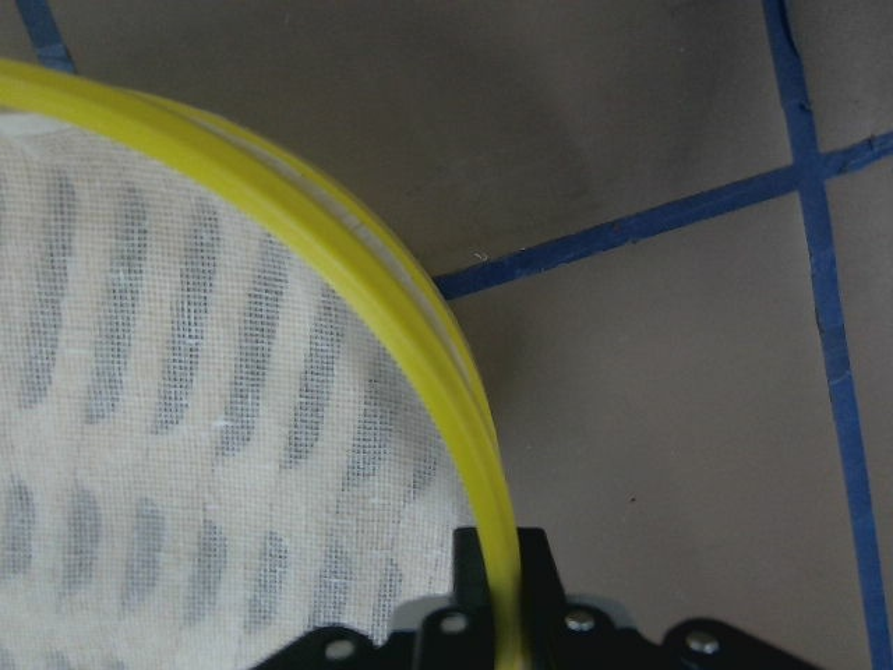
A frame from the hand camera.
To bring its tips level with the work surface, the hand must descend 9.9 cm.
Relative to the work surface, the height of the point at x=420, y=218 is 0.0 cm.
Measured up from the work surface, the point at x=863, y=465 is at 0.0 cm.
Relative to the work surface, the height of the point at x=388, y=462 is 7.7 cm.
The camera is 23.9 cm above the work surface.
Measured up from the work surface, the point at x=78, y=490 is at 6.9 cm.
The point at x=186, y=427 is 7.1 cm above the work surface.
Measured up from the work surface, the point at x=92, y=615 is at 7.3 cm.
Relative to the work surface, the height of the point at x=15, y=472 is 6.8 cm.
